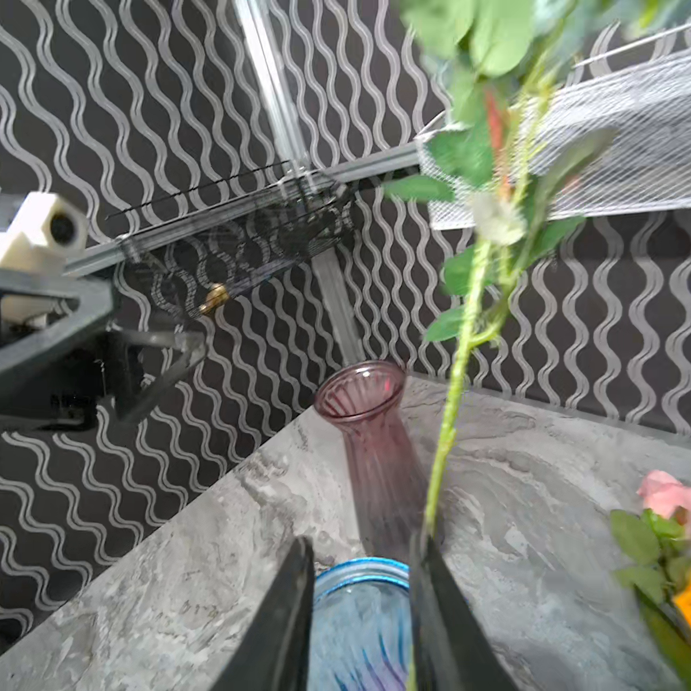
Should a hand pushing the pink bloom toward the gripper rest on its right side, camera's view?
Yes

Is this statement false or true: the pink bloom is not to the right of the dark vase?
False

